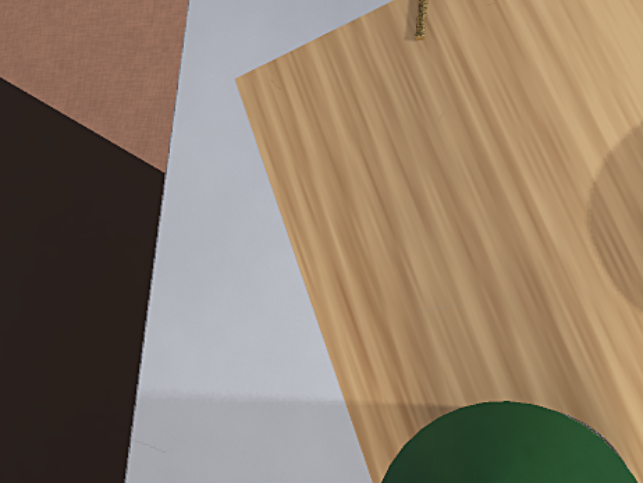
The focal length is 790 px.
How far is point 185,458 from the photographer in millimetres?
333

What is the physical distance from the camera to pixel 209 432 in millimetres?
332

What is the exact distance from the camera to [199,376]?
33.9 cm

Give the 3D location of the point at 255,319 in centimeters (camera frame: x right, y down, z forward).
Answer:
(-2.8, 3.3, 33.6)

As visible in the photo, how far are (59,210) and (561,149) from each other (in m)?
0.632

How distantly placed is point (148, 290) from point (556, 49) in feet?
2.457

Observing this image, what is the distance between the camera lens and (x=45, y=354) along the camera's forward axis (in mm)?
810

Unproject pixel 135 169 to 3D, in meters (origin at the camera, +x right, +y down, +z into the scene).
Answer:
(-0.221, -0.086, 0.957)

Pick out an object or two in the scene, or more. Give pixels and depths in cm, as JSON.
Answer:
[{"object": "bottle", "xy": [519, 469], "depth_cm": 16.6}]

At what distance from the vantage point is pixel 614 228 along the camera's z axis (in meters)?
0.296

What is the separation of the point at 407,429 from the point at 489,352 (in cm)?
4.3

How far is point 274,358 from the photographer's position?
0.329 meters

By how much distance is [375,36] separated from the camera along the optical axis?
34.6 cm

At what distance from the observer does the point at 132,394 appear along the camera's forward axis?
959 mm
